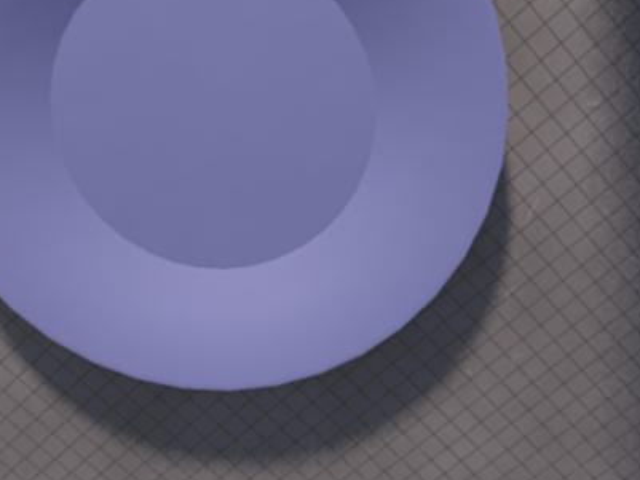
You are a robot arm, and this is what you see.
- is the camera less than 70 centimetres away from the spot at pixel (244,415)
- yes
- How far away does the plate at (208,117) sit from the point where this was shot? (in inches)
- That's 12.5 inches.
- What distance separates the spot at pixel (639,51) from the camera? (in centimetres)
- 31.3 centimetres, roughly.
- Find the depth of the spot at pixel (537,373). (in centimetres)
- Its depth is about 35.4 centimetres.
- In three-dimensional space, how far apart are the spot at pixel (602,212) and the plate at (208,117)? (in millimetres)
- Just about 159 millimetres.
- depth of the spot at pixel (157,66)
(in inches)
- About 12.3 inches from the camera.
